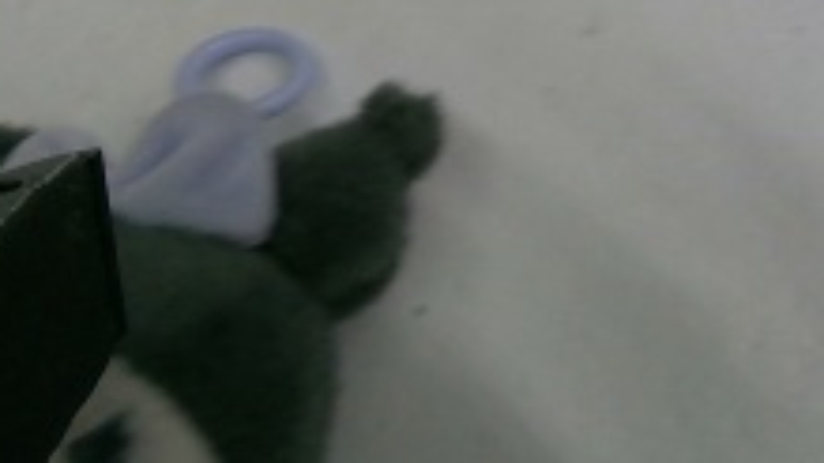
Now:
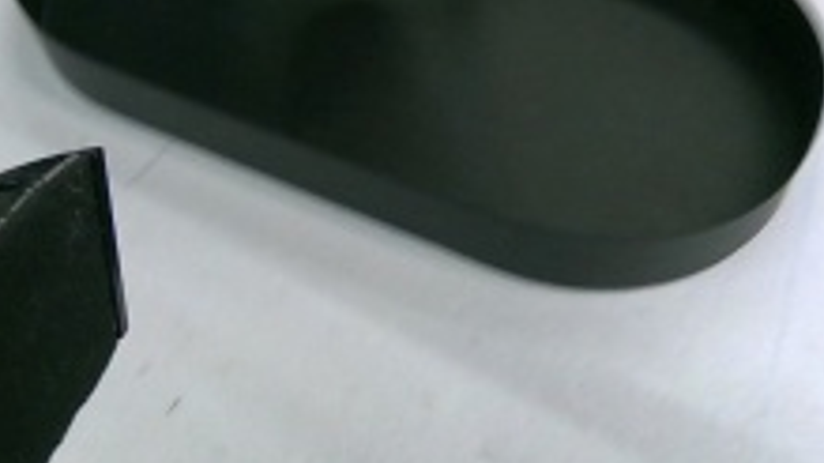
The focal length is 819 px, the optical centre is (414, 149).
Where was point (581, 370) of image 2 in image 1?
out of view
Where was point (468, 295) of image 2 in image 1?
out of view
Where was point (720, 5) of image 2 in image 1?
out of view
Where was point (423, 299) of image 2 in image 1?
out of view
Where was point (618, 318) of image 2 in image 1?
out of view
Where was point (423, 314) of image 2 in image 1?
out of view
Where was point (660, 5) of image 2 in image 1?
out of view
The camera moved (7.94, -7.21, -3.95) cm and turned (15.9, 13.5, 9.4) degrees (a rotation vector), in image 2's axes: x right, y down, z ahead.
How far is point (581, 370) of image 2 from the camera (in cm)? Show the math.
Same point in image 1: out of view, so can't triangulate
Estimated depth ≈ 22.7 cm
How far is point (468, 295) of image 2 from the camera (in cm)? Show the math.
Same point in image 1: out of view, so can't triangulate
Estimated depth ≈ 24.2 cm
